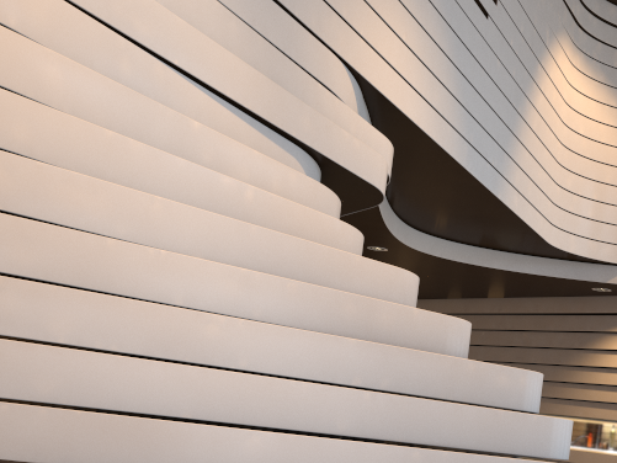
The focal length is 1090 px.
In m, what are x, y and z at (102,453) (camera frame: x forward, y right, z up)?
(3.24, -0.62, -0.66)

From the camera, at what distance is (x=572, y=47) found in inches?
387

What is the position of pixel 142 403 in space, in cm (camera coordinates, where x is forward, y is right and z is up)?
(338, -52, -53)

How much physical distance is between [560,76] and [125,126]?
6477 millimetres

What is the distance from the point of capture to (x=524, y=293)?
38.5ft

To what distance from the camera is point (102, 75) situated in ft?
12.1

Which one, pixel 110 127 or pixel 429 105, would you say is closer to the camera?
pixel 110 127

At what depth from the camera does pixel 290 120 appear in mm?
4874

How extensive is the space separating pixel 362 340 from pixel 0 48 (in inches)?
60.1

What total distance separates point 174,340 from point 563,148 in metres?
6.92

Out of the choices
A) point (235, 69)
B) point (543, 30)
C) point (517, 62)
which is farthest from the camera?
point (543, 30)

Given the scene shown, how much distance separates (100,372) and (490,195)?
16.9 ft

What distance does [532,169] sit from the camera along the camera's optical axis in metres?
8.90

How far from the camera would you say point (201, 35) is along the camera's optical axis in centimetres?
427

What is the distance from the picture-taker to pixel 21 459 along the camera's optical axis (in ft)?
10.3

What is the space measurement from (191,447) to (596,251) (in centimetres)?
739

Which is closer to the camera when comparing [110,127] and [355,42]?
[110,127]

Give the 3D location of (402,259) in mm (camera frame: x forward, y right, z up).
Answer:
(10450, 896, -264)

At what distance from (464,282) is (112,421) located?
852 cm

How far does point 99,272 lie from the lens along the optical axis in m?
3.42

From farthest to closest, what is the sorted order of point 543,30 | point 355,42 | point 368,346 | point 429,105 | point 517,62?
point 543,30, point 517,62, point 429,105, point 355,42, point 368,346

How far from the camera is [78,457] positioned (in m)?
3.21
